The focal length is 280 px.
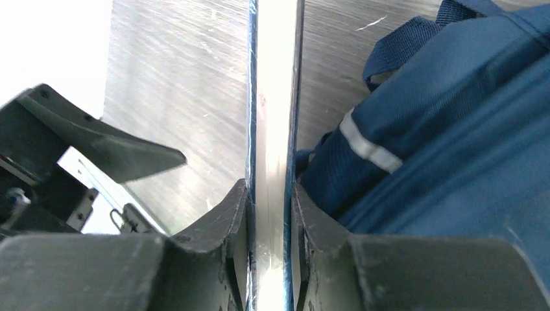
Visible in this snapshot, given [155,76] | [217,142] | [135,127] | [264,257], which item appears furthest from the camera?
[135,127]

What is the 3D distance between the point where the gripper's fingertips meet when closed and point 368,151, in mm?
71

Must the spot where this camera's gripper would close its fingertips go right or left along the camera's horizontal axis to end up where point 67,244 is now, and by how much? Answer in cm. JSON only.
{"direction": "left", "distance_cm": 2.2}

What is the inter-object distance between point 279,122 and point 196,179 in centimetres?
31.2

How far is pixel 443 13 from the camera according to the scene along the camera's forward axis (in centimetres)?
18.8

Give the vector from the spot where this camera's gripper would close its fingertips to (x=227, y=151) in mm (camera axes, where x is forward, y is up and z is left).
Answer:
(201, 23, 58)

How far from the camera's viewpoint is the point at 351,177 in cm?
19.0

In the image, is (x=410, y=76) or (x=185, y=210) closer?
(x=410, y=76)

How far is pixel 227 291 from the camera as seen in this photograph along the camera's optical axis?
6.8cm

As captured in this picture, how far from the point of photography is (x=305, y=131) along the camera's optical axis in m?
0.282

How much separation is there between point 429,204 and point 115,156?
231 millimetres

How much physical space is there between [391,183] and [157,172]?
0.188 m

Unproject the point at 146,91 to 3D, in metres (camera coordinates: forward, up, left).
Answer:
(0.434, 0.102, 0.203)

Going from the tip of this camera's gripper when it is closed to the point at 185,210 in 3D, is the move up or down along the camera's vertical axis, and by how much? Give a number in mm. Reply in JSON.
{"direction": "down", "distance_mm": 65}

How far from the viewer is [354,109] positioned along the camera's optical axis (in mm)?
181

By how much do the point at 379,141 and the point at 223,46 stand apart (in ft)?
0.759

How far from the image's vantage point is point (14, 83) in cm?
47.5

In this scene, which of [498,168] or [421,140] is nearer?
[498,168]

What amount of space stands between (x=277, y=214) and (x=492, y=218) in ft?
0.317

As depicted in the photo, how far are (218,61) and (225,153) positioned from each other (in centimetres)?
11.2

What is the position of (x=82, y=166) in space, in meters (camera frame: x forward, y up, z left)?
(0.624, -0.022, 0.435)

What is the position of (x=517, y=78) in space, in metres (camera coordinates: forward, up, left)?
(0.122, 0.034, -0.106)

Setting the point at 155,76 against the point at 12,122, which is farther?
the point at 155,76

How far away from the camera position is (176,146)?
0.413m

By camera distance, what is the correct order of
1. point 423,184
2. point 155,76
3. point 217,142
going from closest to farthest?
point 423,184
point 217,142
point 155,76

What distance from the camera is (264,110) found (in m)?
0.110

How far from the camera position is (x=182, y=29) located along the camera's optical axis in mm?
363
